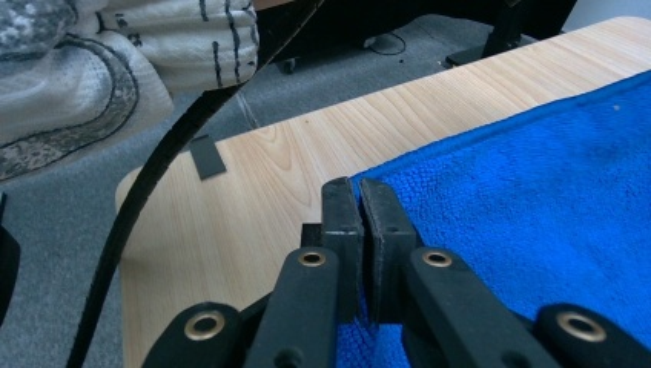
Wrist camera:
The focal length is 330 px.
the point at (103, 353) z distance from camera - 29.3 inches
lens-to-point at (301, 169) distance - 10.3 inches
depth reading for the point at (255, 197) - 9.6 inches
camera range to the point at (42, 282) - 34.0 inches
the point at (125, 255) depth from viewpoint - 8.6 inches
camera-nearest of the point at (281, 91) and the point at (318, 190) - the point at (318, 190)
